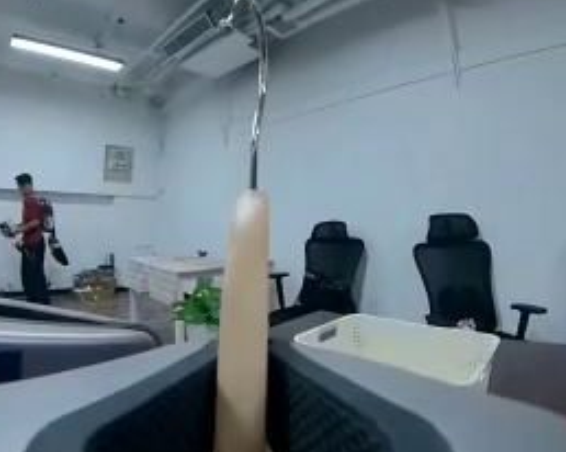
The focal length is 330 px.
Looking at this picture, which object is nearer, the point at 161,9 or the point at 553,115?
the point at 553,115

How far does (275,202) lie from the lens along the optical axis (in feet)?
10.824

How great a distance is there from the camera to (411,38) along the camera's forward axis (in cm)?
226.6

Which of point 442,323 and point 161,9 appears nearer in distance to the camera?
point 442,323

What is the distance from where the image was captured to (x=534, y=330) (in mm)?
1776

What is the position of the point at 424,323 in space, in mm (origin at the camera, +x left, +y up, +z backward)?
(-1013, -711, -2300)

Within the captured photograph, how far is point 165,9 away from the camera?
303.2cm

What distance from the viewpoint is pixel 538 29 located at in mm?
1632

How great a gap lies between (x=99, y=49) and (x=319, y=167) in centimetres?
298.2

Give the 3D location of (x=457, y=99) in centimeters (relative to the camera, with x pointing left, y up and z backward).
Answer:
(-123.1, 84.5, -207.9)

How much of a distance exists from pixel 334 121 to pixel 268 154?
840 millimetres

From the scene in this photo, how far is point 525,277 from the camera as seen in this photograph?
71.99 inches

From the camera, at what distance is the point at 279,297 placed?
2.650m

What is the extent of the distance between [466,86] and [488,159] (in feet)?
1.725

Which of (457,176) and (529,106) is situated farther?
(457,176)

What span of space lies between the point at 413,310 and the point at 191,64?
323.6cm

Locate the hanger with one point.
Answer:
[238, 417]

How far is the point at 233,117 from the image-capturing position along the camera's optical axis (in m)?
3.767
